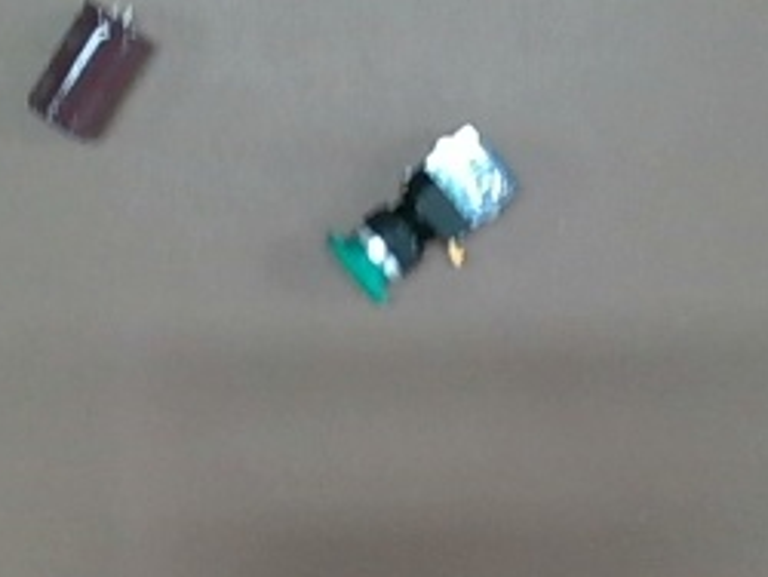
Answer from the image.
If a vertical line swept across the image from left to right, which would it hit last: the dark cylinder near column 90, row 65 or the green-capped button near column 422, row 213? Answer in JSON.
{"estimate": "the green-capped button"}
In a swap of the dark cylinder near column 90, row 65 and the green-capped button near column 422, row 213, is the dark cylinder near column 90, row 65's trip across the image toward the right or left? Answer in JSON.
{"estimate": "right"}
